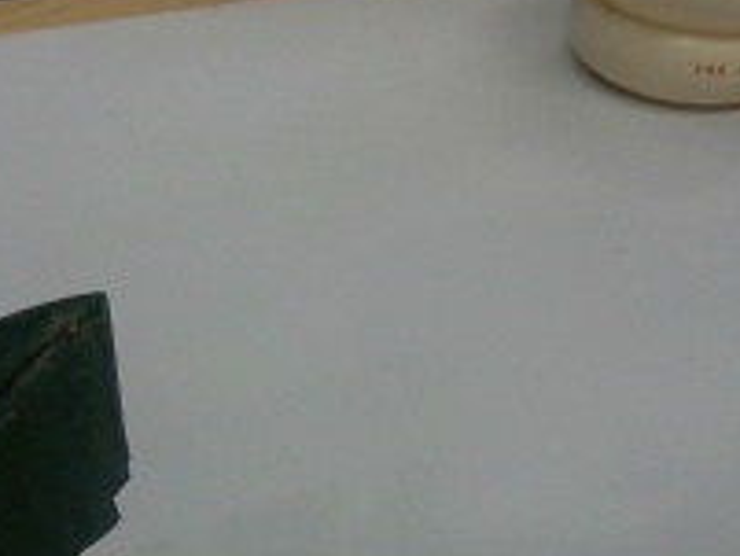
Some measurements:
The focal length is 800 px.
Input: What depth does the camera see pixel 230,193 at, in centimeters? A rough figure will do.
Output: 28
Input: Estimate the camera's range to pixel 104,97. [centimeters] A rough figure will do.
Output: 33
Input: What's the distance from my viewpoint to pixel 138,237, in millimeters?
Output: 264
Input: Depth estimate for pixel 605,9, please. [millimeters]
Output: 317
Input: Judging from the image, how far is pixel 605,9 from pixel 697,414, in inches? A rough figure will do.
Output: 7
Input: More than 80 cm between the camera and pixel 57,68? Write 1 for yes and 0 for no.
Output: 0
